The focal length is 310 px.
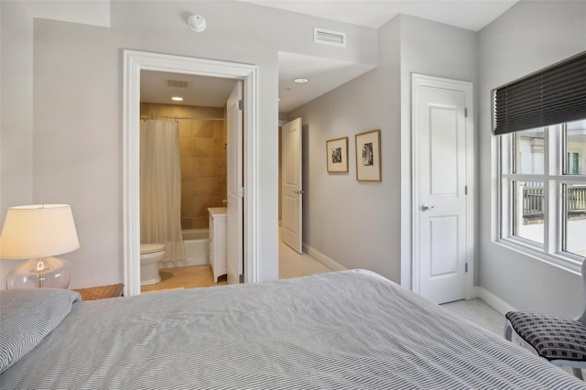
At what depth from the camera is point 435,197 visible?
2.95 meters

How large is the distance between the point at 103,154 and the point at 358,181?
8.02 feet

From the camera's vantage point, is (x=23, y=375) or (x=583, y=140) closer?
(x=23, y=375)

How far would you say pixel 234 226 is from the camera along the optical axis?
9.53 ft

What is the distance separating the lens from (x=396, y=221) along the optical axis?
2.89 m

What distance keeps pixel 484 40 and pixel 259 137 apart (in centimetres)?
235

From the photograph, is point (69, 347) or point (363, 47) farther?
point (363, 47)

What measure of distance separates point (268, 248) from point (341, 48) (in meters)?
1.96

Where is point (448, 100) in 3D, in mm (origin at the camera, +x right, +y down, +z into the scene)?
(1466, -895, 2963)

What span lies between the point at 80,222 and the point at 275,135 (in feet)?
5.21

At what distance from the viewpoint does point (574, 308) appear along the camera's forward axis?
2.18 meters

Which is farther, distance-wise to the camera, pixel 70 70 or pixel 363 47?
pixel 363 47

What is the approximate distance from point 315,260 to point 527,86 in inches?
123

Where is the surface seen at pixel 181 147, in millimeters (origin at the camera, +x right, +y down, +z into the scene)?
(-1737, -736, 4898)

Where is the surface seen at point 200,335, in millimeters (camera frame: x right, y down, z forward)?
(-323, 488, 1090)

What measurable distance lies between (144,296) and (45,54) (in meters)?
1.82

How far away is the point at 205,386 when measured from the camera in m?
0.82

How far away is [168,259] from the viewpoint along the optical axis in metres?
4.13

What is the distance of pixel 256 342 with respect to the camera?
3.42ft

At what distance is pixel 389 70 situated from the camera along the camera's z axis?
9.55ft

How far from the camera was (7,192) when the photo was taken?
6.08ft

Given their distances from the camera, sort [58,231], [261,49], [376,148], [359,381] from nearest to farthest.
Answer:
[359,381] < [58,231] < [261,49] < [376,148]

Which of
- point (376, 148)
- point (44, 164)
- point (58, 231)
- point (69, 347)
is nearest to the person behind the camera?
point (69, 347)
